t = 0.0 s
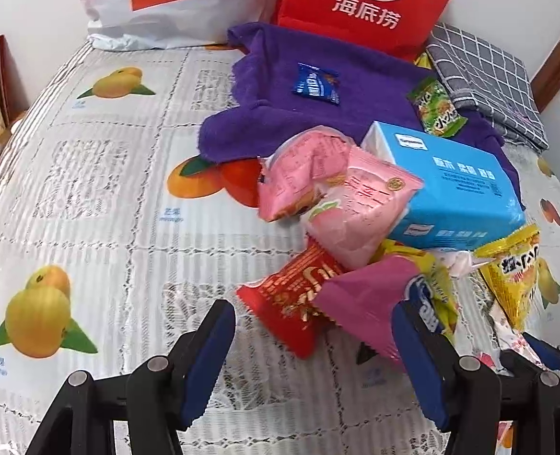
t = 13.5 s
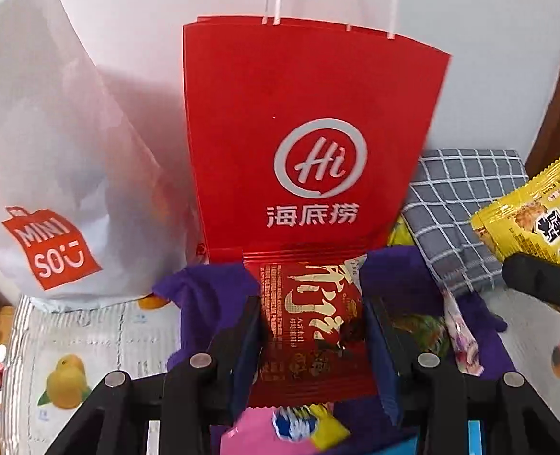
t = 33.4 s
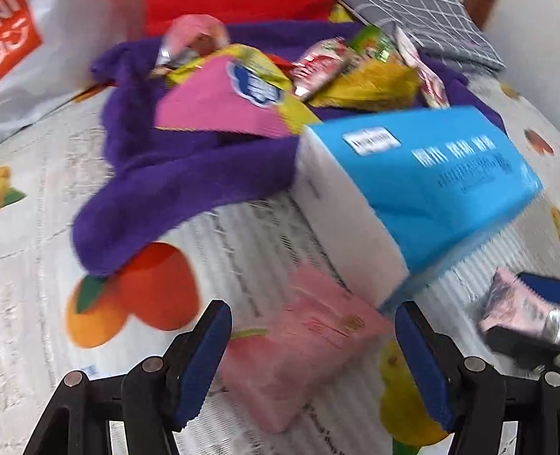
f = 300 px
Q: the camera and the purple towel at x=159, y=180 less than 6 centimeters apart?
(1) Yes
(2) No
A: (2)
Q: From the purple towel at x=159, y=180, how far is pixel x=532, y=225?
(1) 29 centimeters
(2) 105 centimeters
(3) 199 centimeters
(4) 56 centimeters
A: (1)
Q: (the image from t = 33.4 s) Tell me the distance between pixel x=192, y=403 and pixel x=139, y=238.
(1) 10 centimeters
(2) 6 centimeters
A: (1)
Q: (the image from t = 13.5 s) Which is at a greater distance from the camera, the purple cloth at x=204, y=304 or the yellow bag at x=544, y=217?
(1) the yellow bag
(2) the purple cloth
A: (2)
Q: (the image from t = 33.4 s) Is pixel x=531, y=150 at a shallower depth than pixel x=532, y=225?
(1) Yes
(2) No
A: (2)
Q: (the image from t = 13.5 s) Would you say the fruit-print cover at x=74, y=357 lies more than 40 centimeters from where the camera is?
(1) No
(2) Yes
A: (1)
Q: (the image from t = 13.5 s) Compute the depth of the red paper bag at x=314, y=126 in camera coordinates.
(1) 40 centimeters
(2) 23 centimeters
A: (2)
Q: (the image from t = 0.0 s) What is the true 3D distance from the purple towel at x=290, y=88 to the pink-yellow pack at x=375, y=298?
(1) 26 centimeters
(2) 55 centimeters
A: (1)
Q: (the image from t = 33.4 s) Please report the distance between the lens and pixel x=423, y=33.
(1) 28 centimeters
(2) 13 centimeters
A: (1)
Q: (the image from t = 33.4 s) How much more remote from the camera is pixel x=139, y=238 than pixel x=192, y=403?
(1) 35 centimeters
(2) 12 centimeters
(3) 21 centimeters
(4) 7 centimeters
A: (4)
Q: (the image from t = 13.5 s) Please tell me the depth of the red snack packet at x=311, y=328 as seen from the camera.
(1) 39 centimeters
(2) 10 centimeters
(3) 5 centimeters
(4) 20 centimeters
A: (2)
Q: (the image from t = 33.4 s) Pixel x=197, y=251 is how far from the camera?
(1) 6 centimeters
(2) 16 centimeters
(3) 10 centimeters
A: (2)
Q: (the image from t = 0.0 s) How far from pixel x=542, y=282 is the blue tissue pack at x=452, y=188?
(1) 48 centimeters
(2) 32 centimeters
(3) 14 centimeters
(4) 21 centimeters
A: (4)
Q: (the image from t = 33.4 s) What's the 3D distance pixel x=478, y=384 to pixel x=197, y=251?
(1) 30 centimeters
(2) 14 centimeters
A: (2)
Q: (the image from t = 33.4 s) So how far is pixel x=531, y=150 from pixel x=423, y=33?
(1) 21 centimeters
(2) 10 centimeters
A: (1)
